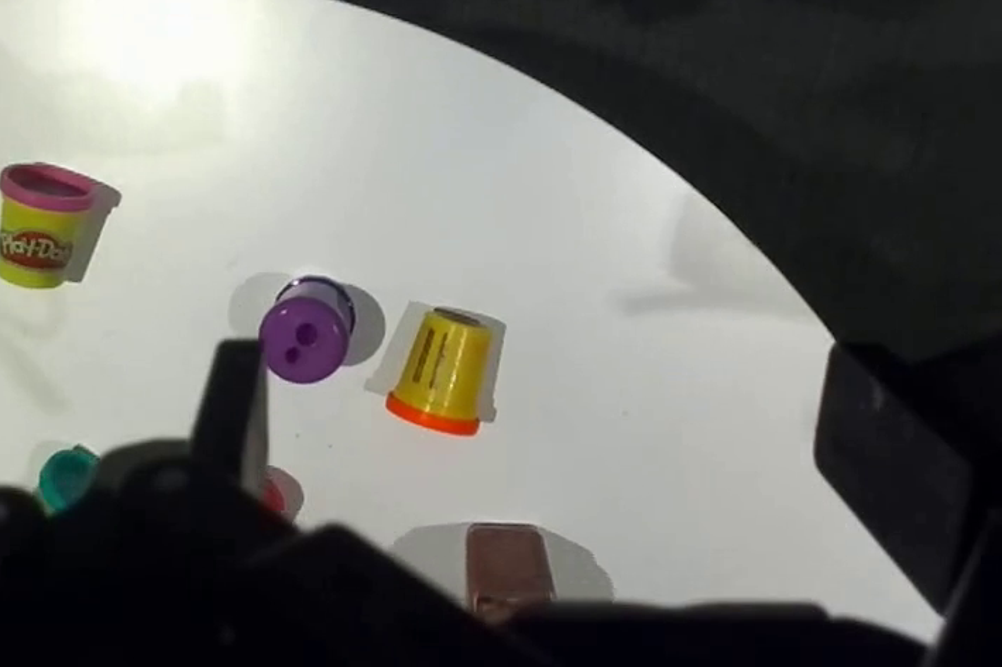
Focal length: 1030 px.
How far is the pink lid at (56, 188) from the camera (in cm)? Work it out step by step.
Physical size ≈ 5.1 cm
Opposite edges: (1, 177), (93, 196)
Size in the image = √((93 − 1)² + (196 − 177)²) = 94 px
Distance = focal length × physical size / size in the image = 1030 × 5.1 / 94 = 55.9 cm
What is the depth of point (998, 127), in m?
1.290
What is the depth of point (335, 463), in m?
0.590
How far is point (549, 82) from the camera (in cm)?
133.4
